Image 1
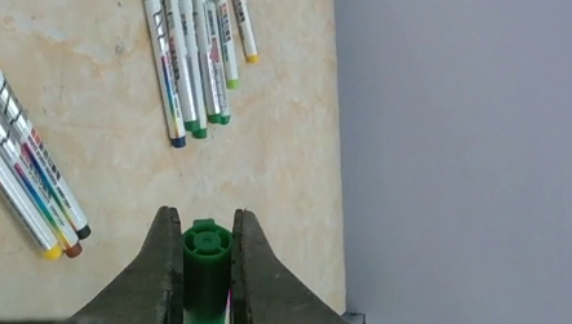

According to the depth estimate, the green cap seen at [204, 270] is 11 cm from the camera.
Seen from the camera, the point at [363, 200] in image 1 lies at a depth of 80 cm.
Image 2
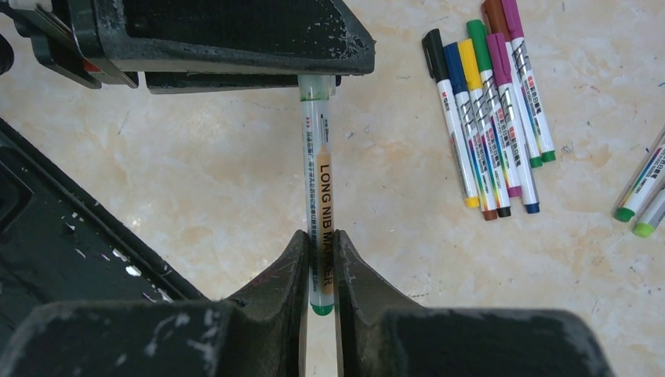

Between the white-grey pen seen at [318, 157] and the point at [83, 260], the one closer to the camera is the white-grey pen seen at [318, 157].
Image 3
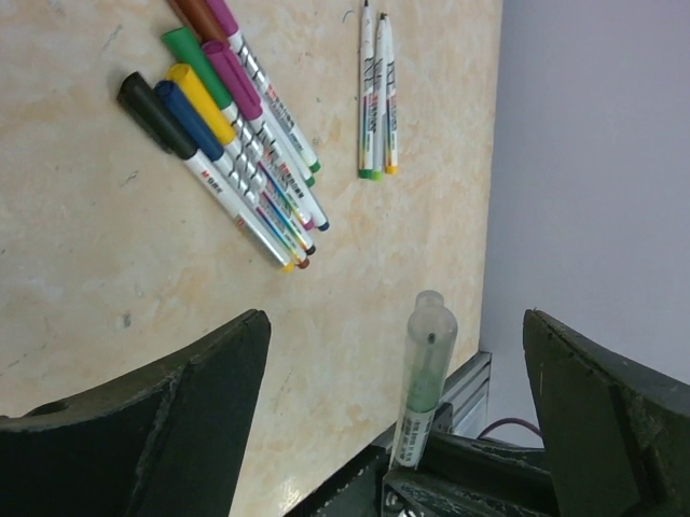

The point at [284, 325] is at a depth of 32 cm.
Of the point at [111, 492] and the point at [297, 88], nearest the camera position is the point at [111, 492].
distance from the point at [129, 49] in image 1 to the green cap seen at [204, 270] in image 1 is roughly 25 cm
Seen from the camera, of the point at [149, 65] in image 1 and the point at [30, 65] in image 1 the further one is the point at [149, 65] in image 1.
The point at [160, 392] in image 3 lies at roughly 9 cm from the camera.
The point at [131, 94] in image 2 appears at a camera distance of 27 cm.
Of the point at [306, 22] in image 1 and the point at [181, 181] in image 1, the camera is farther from the point at [306, 22] in image 1.
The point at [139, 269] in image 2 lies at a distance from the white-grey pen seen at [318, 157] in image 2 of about 20 cm.
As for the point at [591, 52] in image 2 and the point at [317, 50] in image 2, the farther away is the point at [591, 52] in image 2.
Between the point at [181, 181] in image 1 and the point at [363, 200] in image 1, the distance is 45 cm.
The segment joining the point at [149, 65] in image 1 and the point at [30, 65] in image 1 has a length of 10 cm.
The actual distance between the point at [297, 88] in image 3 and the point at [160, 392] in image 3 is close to 26 cm.
